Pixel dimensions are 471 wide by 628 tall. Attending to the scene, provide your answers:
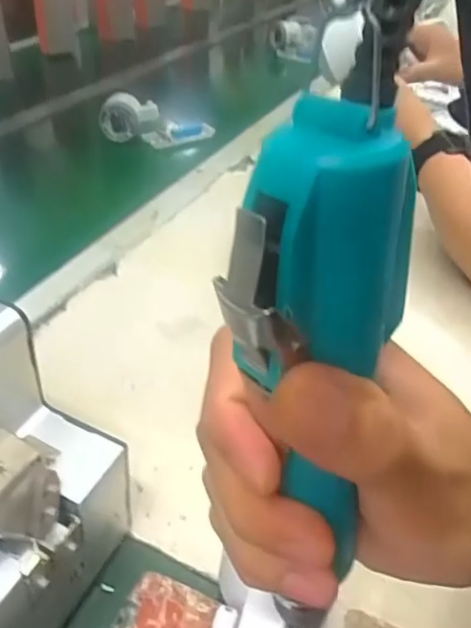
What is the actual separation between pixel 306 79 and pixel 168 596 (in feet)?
4.192

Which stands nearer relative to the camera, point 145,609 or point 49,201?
point 145,609

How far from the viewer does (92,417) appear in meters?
0.400

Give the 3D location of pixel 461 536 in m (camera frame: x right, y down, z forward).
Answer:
(0.065, 0.064, 0.175)

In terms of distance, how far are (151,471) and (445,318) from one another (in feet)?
0.978

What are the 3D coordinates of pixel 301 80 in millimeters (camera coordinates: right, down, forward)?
(154, -550, 1344)

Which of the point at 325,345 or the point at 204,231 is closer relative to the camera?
the point at 325,345

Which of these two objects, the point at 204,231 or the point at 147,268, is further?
the point at 204,231

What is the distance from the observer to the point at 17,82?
1204 mm

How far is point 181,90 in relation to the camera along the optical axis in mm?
1516

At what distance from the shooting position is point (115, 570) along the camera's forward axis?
32.6cm

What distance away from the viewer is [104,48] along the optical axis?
1361 mm

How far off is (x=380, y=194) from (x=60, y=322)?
1.288 feet

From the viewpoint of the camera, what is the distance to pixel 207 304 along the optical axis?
52.0 centimetres

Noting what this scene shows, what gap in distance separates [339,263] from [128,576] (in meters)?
0.261

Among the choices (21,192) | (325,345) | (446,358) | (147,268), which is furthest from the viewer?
(21,192)

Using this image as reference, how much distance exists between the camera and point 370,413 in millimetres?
145

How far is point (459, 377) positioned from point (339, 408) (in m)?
0.368

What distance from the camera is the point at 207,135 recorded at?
83.2 centimetres

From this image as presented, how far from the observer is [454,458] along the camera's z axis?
6.82 inches

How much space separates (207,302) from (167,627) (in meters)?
0.295

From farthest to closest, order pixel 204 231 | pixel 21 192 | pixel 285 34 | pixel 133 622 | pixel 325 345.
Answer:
pixel 285 34 > pixel 21 192 > pixel 204 231 > pixel 133 622 > pixel 325 345

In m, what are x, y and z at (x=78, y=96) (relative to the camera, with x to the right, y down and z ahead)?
(-0.281, -0.389, 0.995)
